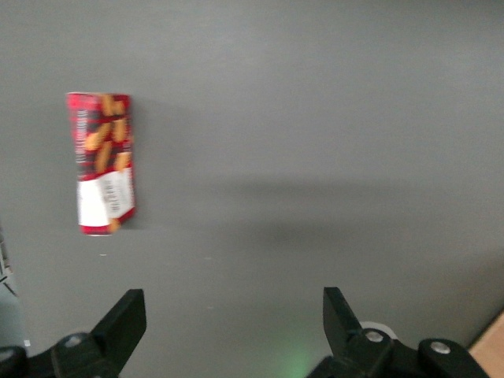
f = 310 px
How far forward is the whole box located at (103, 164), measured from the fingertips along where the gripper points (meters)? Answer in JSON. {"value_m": 0.314}
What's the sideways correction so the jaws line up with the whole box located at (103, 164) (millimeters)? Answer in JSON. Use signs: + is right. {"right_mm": -216}
